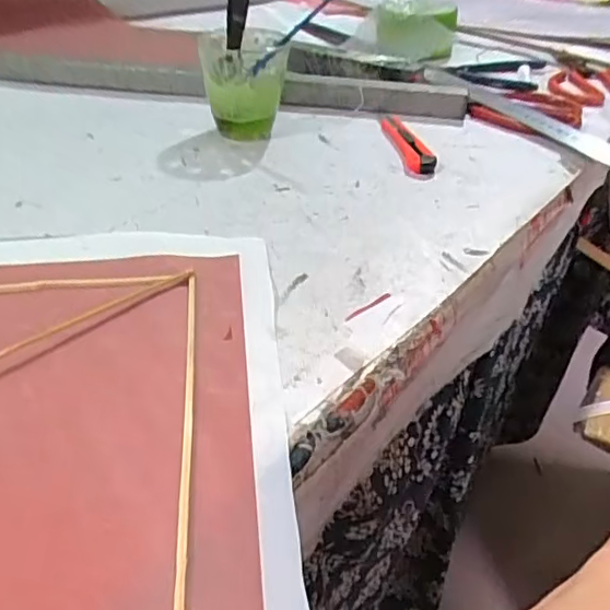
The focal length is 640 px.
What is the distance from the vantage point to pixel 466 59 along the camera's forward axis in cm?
80.6

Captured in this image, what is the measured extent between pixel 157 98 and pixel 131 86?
0.130 feet

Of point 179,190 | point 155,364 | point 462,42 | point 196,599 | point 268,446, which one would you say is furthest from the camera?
point 462,42

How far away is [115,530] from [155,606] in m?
0.039

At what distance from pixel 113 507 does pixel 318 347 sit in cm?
14.1

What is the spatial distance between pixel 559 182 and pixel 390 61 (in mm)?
271

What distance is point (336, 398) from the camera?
33.3 centimetres

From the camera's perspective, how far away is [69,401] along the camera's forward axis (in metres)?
0.319

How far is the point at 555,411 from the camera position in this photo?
1.245 metres

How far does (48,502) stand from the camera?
0.276m

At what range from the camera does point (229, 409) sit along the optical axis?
0.325 metres

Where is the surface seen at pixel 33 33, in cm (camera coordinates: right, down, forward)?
(-42.1, -42.1, 99.4)

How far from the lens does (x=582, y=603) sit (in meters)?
0.235

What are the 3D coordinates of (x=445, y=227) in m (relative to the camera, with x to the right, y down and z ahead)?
(0.103, -0.056, 0.469)

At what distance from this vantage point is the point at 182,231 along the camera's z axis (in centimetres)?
45.4

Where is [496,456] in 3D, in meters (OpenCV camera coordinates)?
(0.370, 0.292, 1.238)

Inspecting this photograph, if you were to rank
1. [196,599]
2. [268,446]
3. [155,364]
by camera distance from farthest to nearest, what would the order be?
[155,364] > [268,446] > [196,599]

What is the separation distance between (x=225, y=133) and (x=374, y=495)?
363 millimetres

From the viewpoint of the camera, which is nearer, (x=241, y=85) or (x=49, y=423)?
(x=49, y=423)

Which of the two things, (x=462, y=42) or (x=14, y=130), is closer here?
(x=14, y=130)

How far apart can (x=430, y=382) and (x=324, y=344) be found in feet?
0.355

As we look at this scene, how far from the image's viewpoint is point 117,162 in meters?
0.559

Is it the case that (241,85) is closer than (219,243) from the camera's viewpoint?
No
